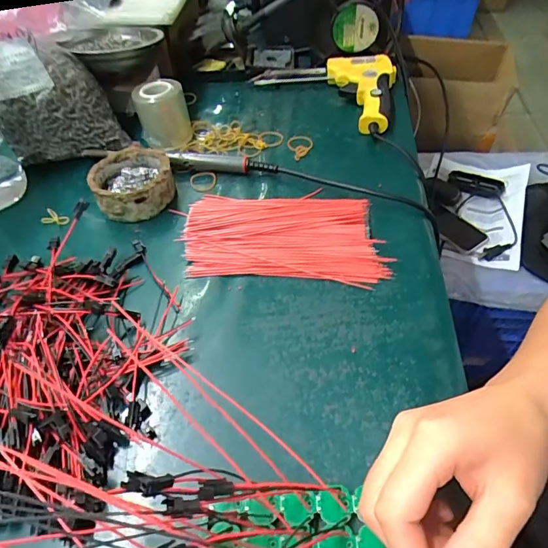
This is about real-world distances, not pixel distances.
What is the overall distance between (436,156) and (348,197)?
70.9 centimetres

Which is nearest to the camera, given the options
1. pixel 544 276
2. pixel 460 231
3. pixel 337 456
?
pixel 337 456

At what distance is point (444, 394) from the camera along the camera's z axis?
313mm

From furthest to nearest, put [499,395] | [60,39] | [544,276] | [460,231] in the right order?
[460,231]
[544,276]
[60,39]
[499,395]

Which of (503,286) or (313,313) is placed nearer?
(313,313)

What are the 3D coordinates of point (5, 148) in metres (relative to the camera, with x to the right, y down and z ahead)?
(-0.304, -0.143, 0.491)

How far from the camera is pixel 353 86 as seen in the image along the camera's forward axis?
58.2 cm

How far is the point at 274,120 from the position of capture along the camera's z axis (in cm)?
58.7

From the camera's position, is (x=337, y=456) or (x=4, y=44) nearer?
(x=337, y=456)

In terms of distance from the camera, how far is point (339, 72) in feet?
1.964

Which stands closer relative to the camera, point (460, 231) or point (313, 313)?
point (313, 313)

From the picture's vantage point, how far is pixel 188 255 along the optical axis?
16.26 inches

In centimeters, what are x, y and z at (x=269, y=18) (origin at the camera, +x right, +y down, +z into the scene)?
(-0.6, -35.8, 60.8)

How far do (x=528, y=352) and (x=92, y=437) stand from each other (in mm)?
293

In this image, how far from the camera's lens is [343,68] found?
59.7 centimetres

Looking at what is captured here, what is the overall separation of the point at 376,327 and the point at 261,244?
0.134 m

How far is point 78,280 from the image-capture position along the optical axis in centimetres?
38.3

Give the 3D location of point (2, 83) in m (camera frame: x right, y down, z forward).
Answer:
(-0.284, -0.200, 0.454)

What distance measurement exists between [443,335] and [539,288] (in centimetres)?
59.1

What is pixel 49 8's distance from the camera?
496 mm

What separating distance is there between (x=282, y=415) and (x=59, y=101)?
41.1 cm

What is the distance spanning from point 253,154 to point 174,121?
0.114 metres

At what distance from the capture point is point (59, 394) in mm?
302
